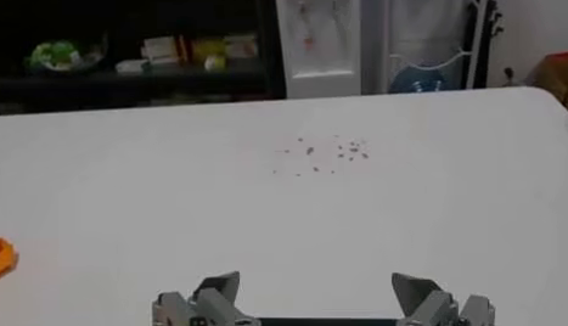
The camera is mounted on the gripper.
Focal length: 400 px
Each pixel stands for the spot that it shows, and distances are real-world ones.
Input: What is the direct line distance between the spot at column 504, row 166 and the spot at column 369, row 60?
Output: It's about 149.4 centimeters.
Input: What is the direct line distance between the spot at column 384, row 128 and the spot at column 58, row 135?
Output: It's about 49.2 centimeters.
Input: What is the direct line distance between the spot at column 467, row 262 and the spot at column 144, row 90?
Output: It's about 197.4 centimeters.
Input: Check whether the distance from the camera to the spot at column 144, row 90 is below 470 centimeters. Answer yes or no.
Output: Yes
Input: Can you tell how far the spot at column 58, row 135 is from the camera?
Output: The spot at column 58, row 135 sits about 63.5 centimeters away.
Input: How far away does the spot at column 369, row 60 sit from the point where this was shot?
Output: 185.2 centimeters, roughly.
